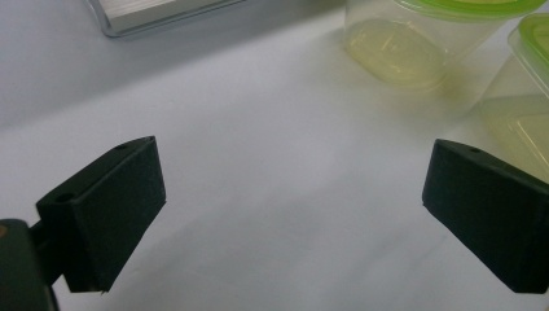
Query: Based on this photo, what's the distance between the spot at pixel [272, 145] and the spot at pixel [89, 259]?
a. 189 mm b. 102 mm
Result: b. 102 mm
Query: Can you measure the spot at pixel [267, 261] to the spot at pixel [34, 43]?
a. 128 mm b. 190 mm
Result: b. 190 mm
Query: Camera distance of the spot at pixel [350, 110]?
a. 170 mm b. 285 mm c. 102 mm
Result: a. 170 mm
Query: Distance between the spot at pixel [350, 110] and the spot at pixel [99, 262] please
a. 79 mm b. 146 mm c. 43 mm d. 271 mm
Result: b. 146 mm
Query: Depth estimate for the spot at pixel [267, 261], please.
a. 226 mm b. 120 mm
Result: b. 120 mm
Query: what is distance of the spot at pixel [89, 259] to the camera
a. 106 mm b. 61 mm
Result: b. 61 mm
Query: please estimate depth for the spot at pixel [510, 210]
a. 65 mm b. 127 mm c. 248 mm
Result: a. 65 mm
